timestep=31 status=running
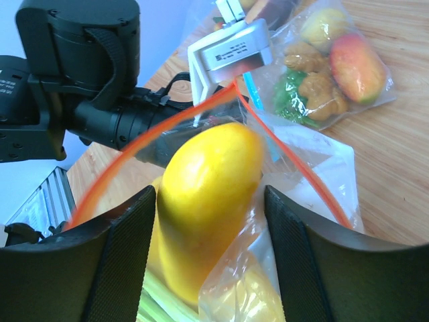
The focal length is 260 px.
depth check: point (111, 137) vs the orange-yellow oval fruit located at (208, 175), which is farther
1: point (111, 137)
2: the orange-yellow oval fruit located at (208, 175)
1: point (111, 137)

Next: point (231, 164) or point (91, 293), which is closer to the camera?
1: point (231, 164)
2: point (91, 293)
2: point (91, 293)

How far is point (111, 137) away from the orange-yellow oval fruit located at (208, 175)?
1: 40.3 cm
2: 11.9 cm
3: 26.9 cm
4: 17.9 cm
2: 11.9 cm

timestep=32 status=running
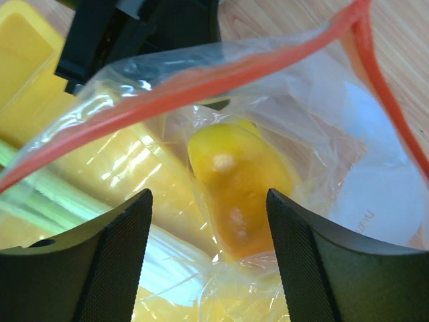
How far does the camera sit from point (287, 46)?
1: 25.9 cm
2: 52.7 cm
1: 25.9 cm

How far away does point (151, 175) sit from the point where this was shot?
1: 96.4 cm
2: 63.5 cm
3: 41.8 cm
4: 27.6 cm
4: 27.6 cm

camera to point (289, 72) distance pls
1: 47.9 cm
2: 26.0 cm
2: 26.0 cm

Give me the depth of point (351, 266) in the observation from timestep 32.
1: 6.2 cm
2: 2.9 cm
1: 6.2 cm

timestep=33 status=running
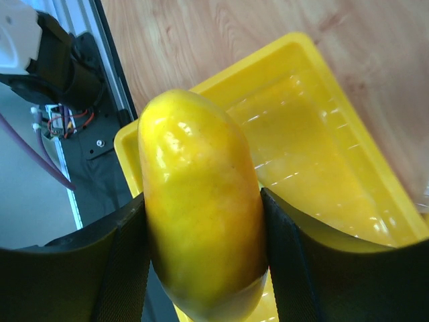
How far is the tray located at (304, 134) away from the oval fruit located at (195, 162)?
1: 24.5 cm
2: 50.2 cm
1: 24.5 cm

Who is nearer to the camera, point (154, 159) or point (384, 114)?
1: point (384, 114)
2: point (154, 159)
2: point (154, 159)

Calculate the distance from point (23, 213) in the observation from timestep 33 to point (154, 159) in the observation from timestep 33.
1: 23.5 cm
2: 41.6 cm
2: 41.6 cm

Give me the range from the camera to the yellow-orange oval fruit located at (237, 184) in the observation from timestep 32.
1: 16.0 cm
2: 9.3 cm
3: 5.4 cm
1: 16.0 cm

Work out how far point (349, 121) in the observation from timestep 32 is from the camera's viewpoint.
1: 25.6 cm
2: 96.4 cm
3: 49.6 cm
1: 25.6 cm

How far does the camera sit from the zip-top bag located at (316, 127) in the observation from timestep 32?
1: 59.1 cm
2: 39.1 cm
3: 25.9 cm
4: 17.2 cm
3: 25.9 cm

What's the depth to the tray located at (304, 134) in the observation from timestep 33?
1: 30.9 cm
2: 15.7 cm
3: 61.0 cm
1: 30.9 cm

